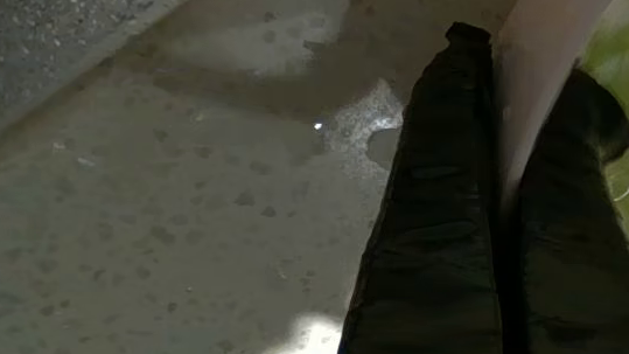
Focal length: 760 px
How far is the spot at pixel 344,71 from where the picture was taken in inches? Answer: 6.0
How far is the spot at pixel 123,26 from where the picture was taken in inches? Answer: 5.5
How far is the spot at pixel 294,303 from where the picture was taken in inches? Answer: 7.2
How far is the spot at pixel 4,168 from where the picture was taken in inches? Answer: 6.0
How far is the spot at pixel 306,191 from where the picture was taken in inches? Answer: 6.5
How far is the spot at pixel 173,173 from where the picture was taken in inches? Answer: 6.2
Compute the depth of the spot at pixel 176,321 in camera coordinates. [inches] Answer: 7.1
Work out how far the spot at pixel 123,26 is from the spot at pixel 306,191. [inches] Answer: 2.0
